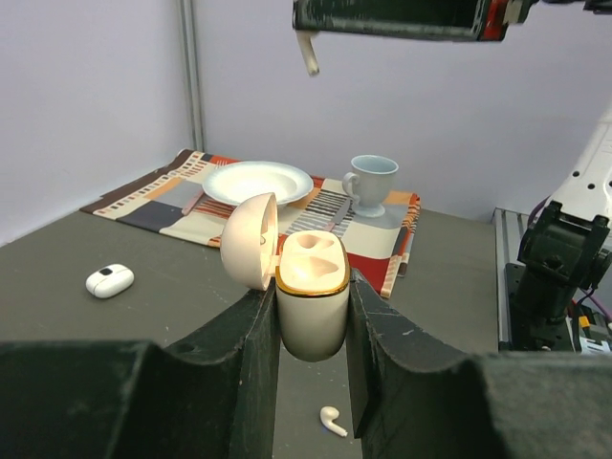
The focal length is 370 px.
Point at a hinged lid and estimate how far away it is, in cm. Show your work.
Position in the image: (250, 236)
Edges: (249, 199), (249, 287)
Size in pixels = 287 - 199 = 88 px
Real size ≈ 2.7 cm
Depth = focal length * real size / size in pixels = 370 * 2.7 / 88 = 11.4 cm
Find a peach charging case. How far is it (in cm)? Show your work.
Position in the image: (311, 270)
Edges: (242, 203), (344, 335)
Size in pixels = sqrt((344 - 242)^2 + (335 - 203)^2) = 167 px
Real size ≈ 5.1 cm
Depth = focal length * real size / size in pixels = 370 * 5.1 / 167 = 11.3 cm
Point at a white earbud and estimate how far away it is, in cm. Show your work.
Position in the image: (330, 413)
Edges: (326, 407), (336, 433)
Size in pixels = sqrt((336 - 326)^2 + (433 - 407)^2) = 28 px
Real size ≈ 2.5 cm
Depth = focal length * real size / size in pixels = 370 * 2.5 / 28 = 33.0 cm
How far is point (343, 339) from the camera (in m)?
0.118
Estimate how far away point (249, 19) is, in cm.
77.6
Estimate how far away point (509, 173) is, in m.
0.733
